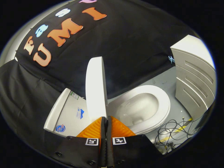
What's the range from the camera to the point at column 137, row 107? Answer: 0.548 m.
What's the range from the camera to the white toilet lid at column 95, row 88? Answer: 0.140 m.
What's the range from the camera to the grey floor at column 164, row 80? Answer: 0.883 m.
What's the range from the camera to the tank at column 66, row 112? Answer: 0.335 m.
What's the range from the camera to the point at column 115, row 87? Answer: 1.184 m.
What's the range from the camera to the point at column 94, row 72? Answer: 0.151 m.
